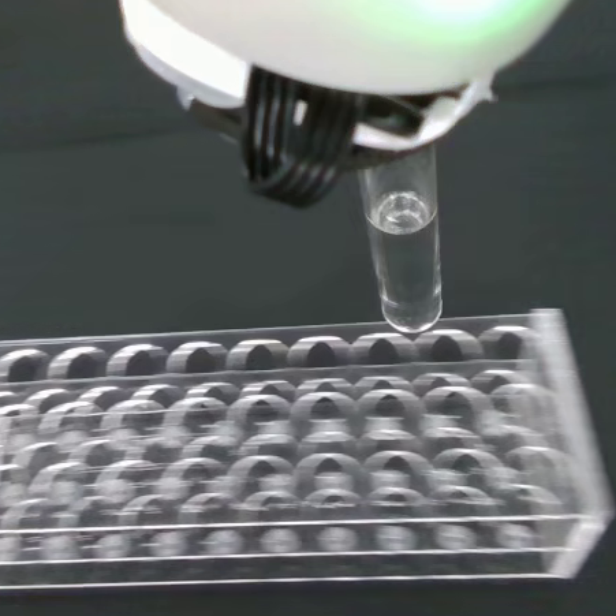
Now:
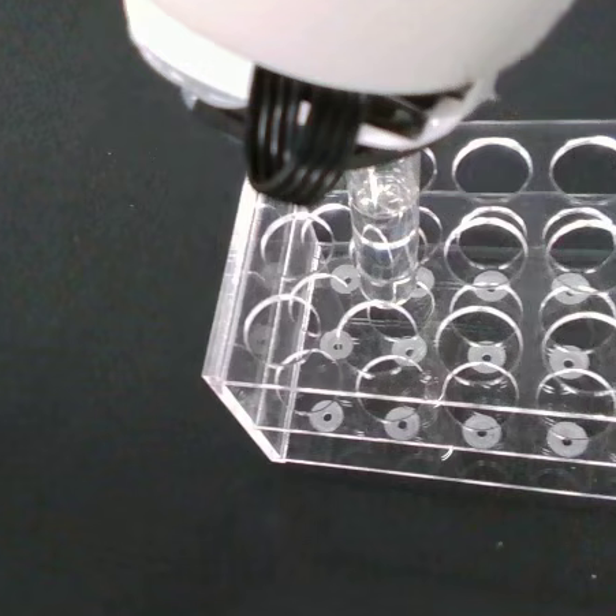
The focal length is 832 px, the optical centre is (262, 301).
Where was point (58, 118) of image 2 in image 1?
out of view
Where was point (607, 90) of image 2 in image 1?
[211, 291]
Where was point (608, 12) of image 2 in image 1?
[215, 236]
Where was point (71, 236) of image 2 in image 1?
out of view
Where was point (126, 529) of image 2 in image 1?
out of view
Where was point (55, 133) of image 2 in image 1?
out of view
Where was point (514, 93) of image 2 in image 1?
[152, 295]
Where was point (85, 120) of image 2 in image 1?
out of view
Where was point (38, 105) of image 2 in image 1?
out of view
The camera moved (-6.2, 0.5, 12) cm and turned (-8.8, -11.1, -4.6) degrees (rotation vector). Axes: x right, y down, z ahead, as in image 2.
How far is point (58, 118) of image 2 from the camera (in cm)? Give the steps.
Match in image 1: out of view, so can't triangulate
Depth by eye ≈ 35.5 cm
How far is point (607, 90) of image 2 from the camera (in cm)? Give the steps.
Match in image 1: (211, 291)
Lens distortion: small
Without the rotation = (211, 291) rotated by (8.8, 11.1, 4.6) degrees = (380, 164)
Disparity in x = 380 - 607 = -227 px
Pixels from centre = 380 - 262 = 118 px
Depth = (focal length * move right - pixels from centre * move ahead) / disparity = (832 * (-6.2) - 118 * 12) / (-227) = (-5158.4 - 1416) / (-227) = -6574.4 / (-227) = 29.0 cm
